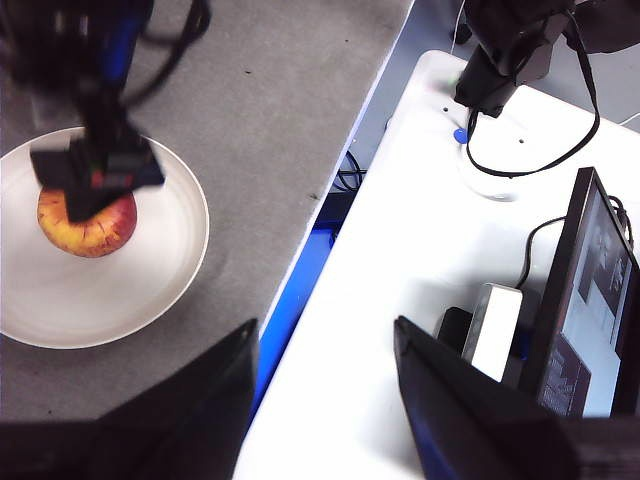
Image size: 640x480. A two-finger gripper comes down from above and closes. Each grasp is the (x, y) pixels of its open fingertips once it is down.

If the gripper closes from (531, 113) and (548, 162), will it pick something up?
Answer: No

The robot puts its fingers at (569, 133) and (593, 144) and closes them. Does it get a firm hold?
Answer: Yes

